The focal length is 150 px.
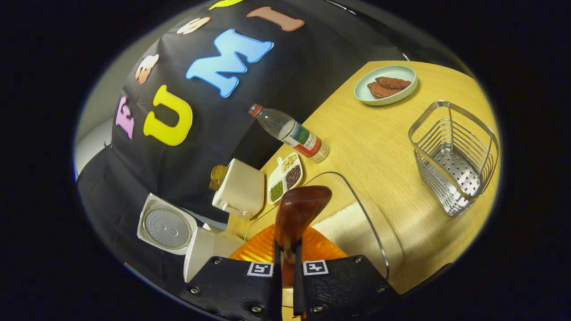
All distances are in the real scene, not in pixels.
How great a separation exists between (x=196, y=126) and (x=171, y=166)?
1.190 ft

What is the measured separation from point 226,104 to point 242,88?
105mm

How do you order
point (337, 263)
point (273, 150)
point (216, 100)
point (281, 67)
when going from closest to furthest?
point (337, 263), point (281, 67), point (216, 100), point (273, 150)

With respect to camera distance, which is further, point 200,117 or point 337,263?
point 200,117

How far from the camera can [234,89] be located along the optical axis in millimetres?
495

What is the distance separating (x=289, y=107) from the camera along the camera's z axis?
0.561 m

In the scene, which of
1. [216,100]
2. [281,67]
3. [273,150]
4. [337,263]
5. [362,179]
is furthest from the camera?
[273,150]

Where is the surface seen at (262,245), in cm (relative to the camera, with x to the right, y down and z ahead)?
(-1.9, 7.3, 9.4)

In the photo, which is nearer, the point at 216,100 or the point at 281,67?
the point at 281,67

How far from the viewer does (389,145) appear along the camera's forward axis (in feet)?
0.702

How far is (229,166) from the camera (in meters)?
0.527

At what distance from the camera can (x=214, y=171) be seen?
1.596ft

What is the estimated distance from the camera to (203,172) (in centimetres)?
72.3

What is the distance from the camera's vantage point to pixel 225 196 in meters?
0.408

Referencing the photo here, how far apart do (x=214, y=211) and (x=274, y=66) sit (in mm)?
1032

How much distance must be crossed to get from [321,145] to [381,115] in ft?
0.558

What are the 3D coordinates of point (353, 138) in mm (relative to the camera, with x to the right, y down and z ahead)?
(158, -66, 307)

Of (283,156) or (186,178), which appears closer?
(283,156)

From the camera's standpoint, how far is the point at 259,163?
71.4cm

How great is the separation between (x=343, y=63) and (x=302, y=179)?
58.4 cm

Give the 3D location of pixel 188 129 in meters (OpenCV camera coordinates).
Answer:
(-0.487, -0.188, 0.567)

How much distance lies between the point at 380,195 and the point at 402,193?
38 mm

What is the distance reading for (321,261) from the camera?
0.217 feet
